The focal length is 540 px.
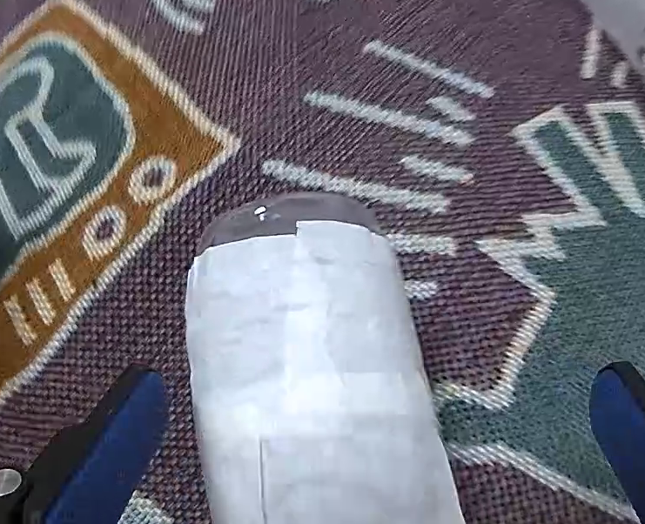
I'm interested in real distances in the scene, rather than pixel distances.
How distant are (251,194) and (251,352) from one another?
0.323 ft

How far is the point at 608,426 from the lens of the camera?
0.327 feet

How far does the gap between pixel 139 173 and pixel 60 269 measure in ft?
0.17

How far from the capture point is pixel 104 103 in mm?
232

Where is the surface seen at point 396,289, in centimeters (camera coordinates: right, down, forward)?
(1.9, 0.7, 13.7)

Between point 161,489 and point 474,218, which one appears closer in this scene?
point 161,489

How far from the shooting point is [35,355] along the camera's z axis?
18.6cm

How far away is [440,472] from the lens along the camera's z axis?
0.377ft

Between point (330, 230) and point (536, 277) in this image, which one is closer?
point (330, 230)

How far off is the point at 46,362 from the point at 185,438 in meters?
0.06

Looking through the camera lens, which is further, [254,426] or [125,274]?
[125,274]

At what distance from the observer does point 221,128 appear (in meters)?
0.22

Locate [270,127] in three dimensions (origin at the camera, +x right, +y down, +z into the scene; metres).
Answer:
(-0.023, -0.056, 0.222)

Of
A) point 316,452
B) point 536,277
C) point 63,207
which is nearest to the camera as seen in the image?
point 316,452

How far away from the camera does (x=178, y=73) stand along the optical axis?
9.35 inches

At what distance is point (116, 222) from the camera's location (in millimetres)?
207

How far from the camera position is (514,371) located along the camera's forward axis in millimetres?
177

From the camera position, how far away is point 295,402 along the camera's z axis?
0.12m

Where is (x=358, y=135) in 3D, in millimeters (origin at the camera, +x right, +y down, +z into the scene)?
(15, -53, 219)

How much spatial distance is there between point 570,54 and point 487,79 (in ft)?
0.17

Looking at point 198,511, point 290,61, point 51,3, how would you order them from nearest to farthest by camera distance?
point 198,511 < point 290,61 < point 51,3

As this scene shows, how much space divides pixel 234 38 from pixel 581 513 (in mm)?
254

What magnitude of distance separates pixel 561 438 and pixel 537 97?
15.1cm
